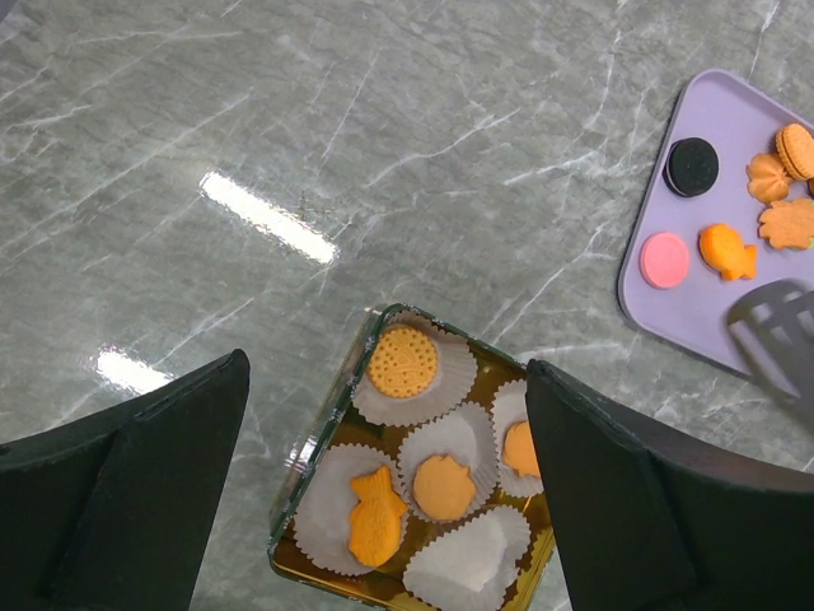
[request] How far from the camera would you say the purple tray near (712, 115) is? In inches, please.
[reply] 16.1 inches
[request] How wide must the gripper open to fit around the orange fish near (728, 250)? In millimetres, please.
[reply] 34 millimetres
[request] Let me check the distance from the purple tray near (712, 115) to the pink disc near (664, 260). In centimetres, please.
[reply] 13.3 centimetres
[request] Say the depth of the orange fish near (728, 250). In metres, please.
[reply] 0.393 metres
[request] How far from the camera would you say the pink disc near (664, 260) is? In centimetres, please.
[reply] 39.1 centimetres
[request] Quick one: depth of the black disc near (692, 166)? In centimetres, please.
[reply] 38.9 centimetres
